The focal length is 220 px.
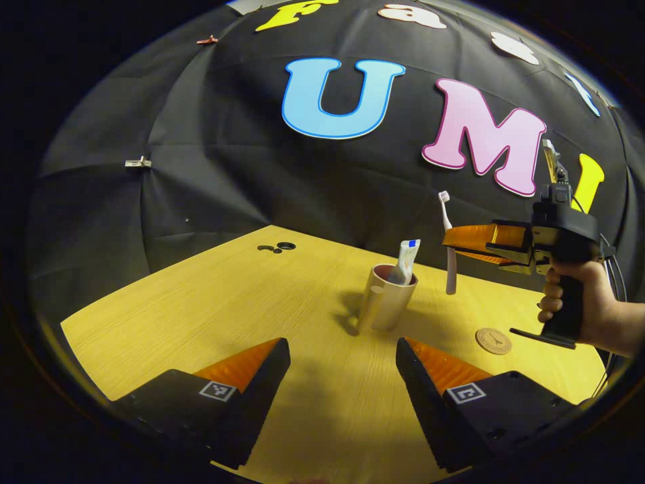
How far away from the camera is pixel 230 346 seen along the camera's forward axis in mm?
237

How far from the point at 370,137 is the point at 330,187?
0.190m

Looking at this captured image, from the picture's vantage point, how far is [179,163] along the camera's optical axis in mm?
557

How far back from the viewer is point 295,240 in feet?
2.082

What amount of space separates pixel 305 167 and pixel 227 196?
0.292 metres

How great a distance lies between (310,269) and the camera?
48.6 centimetres

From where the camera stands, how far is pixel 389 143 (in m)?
0.463

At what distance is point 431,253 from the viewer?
22.25 inches

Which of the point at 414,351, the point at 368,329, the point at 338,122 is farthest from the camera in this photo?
the point at 338,122

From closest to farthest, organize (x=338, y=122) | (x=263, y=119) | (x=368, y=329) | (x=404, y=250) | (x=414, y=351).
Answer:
(x=414, y=351) < (x=404, y=250) < (x=368, y=329) < (x=338, y=122) < (x=263, y=119)

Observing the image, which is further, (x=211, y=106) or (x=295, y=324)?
(x=211, y=106)

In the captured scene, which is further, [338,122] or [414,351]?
[338,122]

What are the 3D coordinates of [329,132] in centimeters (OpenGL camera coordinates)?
(1.1, 31.8, -48.8)

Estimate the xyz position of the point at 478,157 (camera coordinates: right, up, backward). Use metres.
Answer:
(0.379, 0.245, -0.391)

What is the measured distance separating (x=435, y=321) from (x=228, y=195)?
0.708 meters

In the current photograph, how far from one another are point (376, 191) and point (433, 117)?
276 millimetres

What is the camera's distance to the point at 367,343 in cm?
28.0

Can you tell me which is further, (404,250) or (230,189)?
(230,189)

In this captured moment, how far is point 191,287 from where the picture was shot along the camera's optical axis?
339 mm

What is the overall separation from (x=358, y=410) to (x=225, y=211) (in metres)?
0.712

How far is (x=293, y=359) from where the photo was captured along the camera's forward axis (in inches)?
9.37

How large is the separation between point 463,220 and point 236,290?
1.875 feet

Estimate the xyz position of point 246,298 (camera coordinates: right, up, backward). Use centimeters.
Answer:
(-13.4, -10.9, -34.8)
